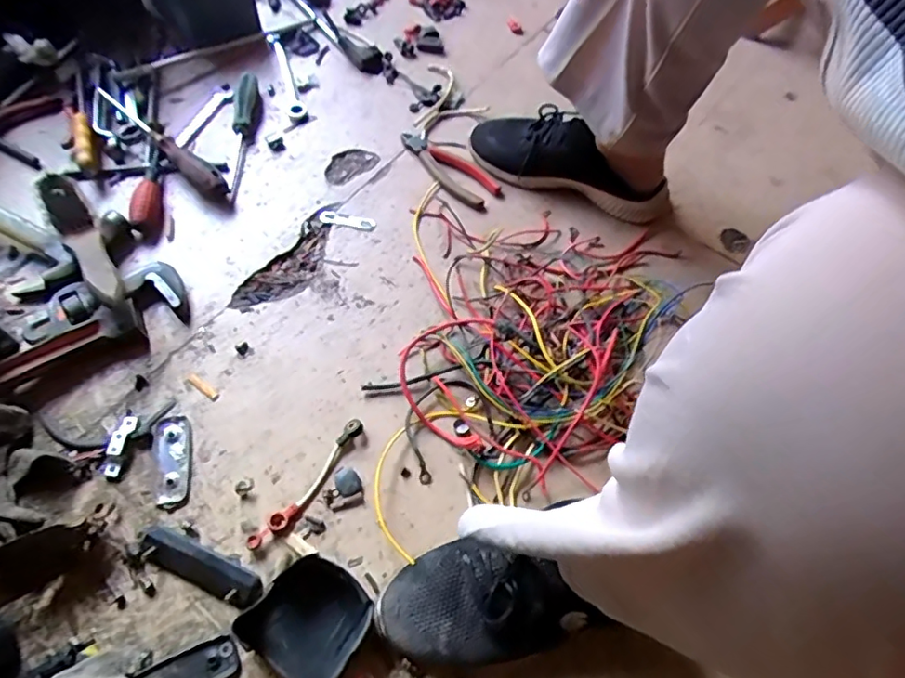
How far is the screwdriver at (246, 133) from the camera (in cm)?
71.3
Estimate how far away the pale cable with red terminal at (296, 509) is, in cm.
51.9
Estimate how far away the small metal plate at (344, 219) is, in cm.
67.6
